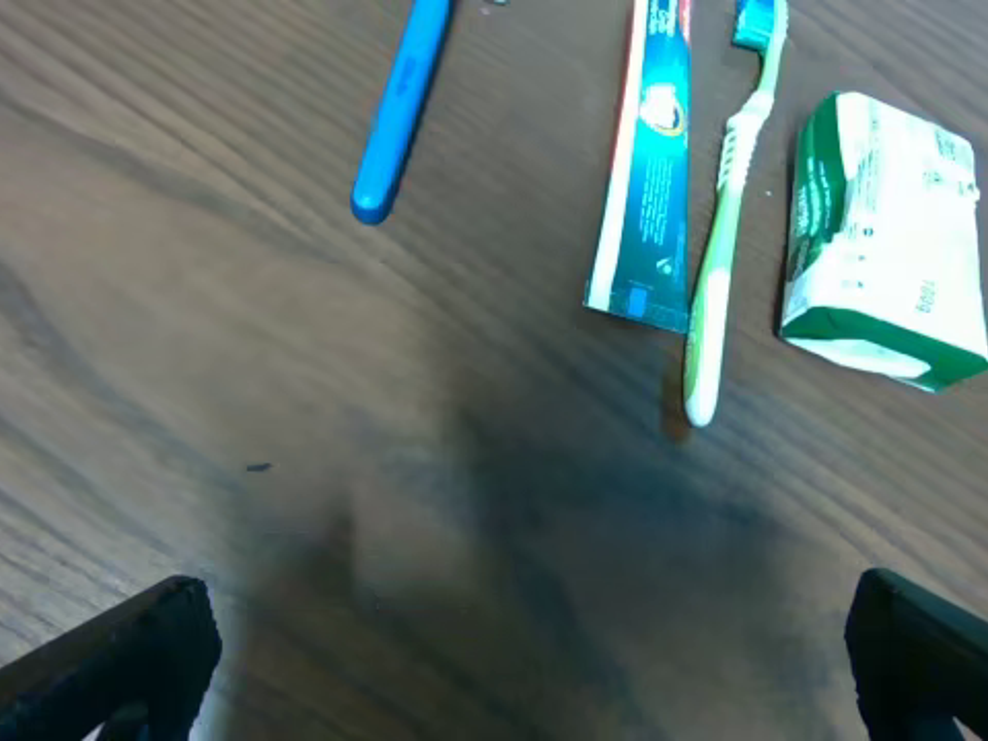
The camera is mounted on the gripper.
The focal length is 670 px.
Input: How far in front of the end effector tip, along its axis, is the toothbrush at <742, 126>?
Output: 17 centimeters
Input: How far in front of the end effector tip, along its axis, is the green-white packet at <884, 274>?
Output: 11 centimeters
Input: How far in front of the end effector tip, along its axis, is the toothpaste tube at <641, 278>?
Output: 12 centimeters
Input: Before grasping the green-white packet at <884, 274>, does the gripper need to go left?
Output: no
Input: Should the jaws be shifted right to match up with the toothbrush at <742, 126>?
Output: yes
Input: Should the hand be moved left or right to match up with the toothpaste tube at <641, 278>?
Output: right
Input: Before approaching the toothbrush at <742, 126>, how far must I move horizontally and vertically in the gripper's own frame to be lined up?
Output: right by 8 centimeters / up by 5 centimeters
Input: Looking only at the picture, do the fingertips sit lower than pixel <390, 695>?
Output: no
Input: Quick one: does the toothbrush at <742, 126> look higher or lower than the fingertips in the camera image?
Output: higher
